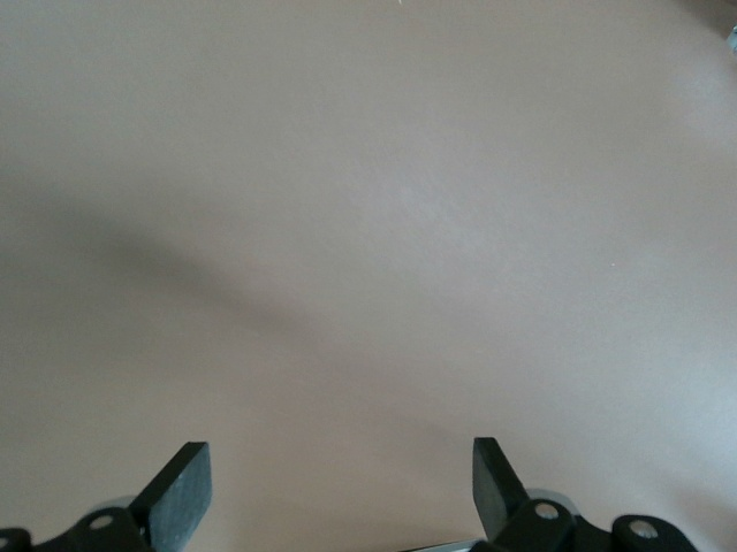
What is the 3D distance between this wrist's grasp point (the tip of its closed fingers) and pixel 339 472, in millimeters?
307

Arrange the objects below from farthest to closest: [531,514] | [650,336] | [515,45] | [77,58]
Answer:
1. [650,336]
2. [515,45]
3. [77,58]
4. [531,514]

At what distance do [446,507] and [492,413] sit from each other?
4.59 inches

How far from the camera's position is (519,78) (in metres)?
0.392

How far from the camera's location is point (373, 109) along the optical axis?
0.373 m

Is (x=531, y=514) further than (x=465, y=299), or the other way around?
(x=465, y=299)

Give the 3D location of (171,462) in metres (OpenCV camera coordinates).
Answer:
(-0.060, 0.054, 0.133)

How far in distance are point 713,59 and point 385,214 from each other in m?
0.352

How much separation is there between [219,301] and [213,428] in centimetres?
12.0

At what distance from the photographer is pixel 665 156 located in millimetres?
438

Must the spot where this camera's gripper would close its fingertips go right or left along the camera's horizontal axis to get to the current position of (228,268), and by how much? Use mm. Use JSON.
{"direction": "left", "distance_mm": 111}

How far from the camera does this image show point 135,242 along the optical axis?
0.359 metres

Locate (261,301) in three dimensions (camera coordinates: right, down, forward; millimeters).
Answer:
(-96, 18, 390)

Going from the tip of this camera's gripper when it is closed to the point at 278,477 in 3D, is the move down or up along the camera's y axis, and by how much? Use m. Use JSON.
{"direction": "down", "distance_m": 0.129}

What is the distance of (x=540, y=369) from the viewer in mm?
463

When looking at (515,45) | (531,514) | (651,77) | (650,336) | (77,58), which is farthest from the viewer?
(650,336)

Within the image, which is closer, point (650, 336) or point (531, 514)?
point (531, 514)

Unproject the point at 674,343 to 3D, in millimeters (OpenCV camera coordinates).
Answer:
(336, 69, 492)

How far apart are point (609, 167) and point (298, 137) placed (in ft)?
0.973

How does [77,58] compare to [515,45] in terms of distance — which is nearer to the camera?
[77,58]

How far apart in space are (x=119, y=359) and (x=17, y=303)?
0.086m

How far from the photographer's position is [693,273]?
1.564 feet

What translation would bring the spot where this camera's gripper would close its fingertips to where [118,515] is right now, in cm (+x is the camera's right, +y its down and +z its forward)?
(-5.0, -0.6, -5.9)

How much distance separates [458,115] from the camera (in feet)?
1.275

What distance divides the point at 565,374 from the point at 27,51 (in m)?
0.545

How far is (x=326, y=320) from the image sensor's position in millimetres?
405

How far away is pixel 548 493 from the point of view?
0.499m
